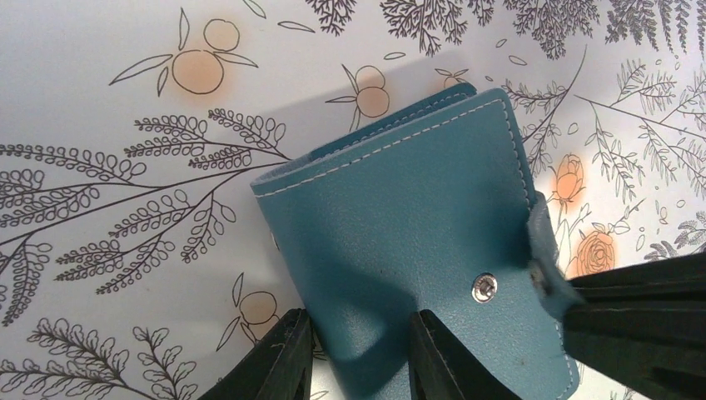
> Moving the stud away from the photo's centre by pushing: which side is the pusher on, left or right?
Left.
> Which side, left or right, should the arm veer to avoid clipping the stud?
Left.
